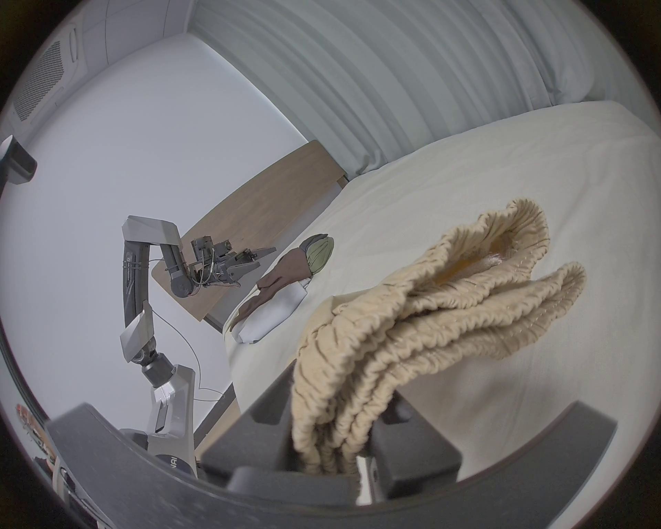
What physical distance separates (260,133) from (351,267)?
52.03 inches

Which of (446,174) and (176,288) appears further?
(446,174)

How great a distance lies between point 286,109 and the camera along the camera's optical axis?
112.0 centimetres

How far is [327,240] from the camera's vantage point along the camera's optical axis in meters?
0.659

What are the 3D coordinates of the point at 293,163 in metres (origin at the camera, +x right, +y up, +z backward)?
(-0.262, 0.743, -1.182)

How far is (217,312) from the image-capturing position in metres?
0.905

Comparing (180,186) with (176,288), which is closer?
(176,288)

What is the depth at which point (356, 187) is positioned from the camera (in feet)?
3.599

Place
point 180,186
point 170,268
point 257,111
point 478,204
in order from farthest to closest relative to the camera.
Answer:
point 257,111 > point 180,186 > point 170,268 > point 478,204

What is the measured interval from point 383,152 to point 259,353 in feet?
4.512

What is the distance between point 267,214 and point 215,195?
35.7cm

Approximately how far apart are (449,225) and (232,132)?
4.740ft

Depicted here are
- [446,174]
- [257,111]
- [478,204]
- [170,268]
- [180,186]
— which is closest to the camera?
[478,204]

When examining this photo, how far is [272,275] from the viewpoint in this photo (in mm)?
663

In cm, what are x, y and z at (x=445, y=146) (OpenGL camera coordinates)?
(56.7, 58.2, -67.9)

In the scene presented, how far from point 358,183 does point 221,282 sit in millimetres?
1065

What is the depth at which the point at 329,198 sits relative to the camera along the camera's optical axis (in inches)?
52.96

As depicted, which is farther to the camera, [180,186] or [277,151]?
[277,151]

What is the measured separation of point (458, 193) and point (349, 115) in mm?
1091

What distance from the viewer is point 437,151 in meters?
0.699

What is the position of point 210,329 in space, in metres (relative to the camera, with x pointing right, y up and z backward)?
(-0.692, -0.373, -0.881)

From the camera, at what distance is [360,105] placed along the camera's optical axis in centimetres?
91.9

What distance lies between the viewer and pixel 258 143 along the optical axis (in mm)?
1101
